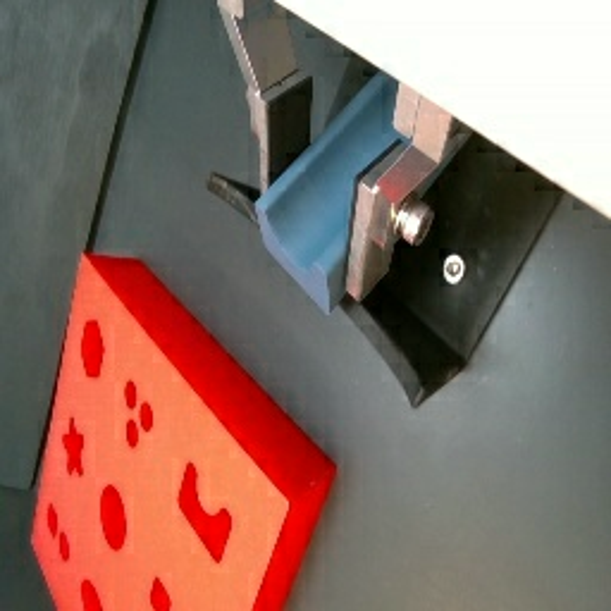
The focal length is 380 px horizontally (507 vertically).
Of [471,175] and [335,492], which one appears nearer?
[471,175]

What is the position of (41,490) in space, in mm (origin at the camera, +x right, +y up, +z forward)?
(-236, -126, 340)

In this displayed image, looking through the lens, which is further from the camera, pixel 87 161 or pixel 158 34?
pixel 87 161

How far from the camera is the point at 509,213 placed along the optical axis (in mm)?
165

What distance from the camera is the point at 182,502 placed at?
23.0 centimetres

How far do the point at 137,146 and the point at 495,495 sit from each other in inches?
13.27

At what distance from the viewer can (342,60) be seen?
219 millimetres

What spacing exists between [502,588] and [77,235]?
1.319 feet

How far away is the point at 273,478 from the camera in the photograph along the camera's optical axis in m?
0.191

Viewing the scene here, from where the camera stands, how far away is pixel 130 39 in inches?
12.56

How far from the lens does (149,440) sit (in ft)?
0.805

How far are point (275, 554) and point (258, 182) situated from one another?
17.3 centimetres

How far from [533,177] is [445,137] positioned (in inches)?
3.58

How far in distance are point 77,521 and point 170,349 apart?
0.518 feet

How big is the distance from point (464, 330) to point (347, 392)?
2.84 inches

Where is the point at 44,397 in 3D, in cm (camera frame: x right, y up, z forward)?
(-29.3, -7.7, 42.6)

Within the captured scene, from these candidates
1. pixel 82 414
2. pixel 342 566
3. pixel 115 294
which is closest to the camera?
pixel 342 566

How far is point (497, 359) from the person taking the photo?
0.174 meters

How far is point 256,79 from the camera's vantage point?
0.130m

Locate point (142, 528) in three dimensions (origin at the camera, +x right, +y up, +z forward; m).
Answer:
(-0.106, -0.112, 0.251)

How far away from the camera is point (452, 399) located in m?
0.186

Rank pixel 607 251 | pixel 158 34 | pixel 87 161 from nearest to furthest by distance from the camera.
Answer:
pixel 607 251, pixel 158 34, pixel 87 161

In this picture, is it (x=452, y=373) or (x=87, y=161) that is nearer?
(x=452, y=373)
